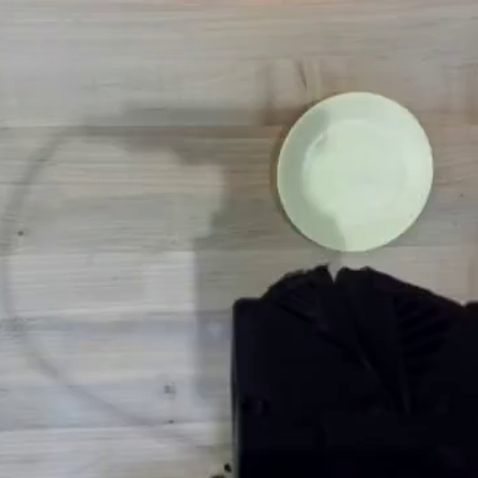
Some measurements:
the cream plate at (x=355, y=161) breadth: 11.4 cm
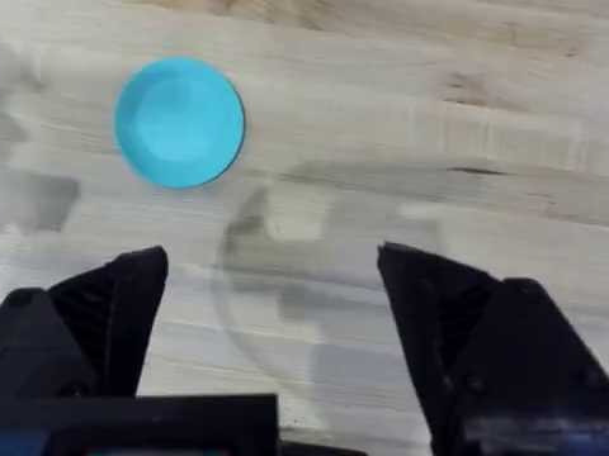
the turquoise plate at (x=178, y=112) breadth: 11.5 cm
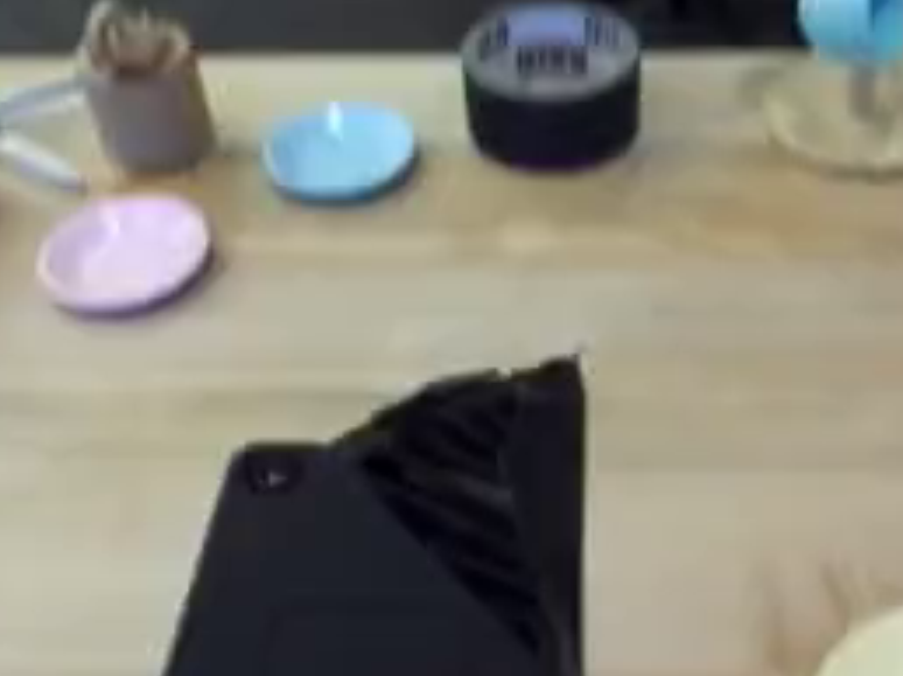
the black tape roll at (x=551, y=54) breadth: 8.8 cm
